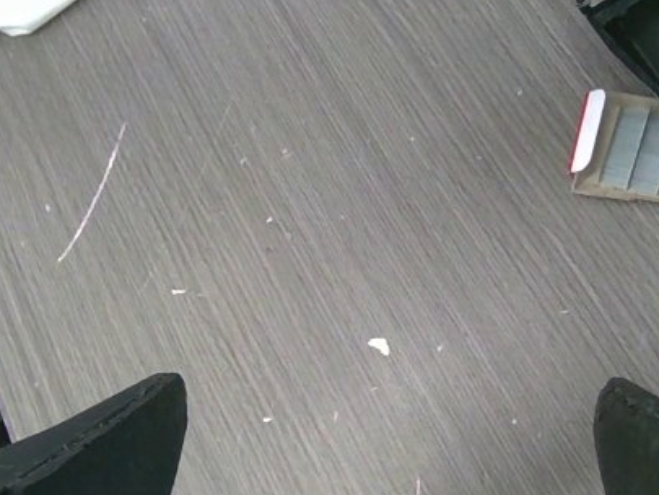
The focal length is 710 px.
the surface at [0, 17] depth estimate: 42 cm
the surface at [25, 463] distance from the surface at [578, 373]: 24 cm
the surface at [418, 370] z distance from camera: 31 cm
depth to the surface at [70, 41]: 41 cm
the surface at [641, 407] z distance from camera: 12 cm
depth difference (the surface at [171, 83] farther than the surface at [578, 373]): 10 cm
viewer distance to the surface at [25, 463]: 10 cm
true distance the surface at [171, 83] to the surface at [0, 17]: 11 cm
